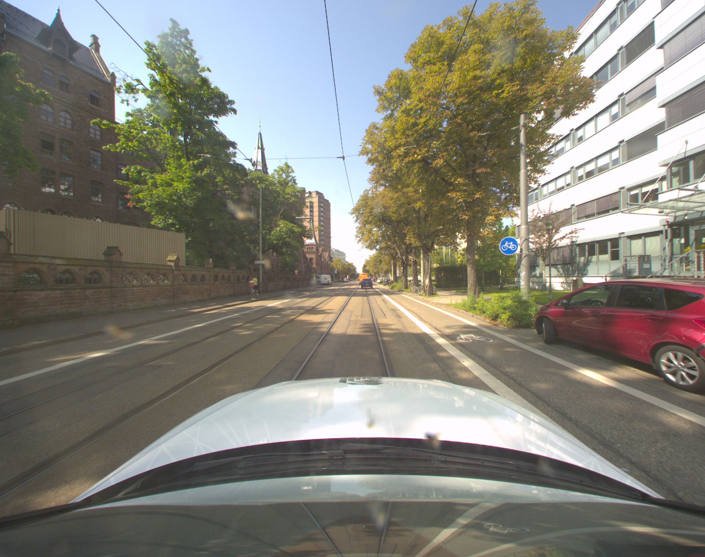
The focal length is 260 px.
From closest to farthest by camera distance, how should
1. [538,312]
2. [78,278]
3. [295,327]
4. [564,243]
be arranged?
[538,312]
[295,327]
[78,278]
[564,243]

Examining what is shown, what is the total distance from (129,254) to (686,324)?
21106mm

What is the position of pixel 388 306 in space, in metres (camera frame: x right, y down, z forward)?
(1.60, 1.53, 13.64)

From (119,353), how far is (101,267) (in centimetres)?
770

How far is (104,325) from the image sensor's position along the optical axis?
28.7 ft

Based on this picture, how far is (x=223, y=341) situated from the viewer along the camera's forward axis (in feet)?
21.5

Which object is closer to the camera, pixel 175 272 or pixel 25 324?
pixel 25 324

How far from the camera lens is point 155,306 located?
529 inches

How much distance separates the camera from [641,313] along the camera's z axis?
4177mm

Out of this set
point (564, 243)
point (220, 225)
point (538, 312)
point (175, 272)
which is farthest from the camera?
point (564, 243)

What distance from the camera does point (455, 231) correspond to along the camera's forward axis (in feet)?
46.6

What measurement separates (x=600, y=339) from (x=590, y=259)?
20.7m

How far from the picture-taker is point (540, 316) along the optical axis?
260 inches

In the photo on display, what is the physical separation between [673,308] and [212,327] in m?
10.5

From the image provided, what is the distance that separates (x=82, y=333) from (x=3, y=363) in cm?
273

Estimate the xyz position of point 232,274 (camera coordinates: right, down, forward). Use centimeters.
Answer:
(-1019, -18, 2153)

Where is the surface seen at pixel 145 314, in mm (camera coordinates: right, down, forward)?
(-9226, 1612, 11499)

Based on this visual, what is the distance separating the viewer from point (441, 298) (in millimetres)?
19246

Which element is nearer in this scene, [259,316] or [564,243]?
[259,316]

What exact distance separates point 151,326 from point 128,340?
247 cm

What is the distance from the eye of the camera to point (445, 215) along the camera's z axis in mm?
15315

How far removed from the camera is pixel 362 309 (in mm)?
12806

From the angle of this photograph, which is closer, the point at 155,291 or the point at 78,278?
the point at 78,278
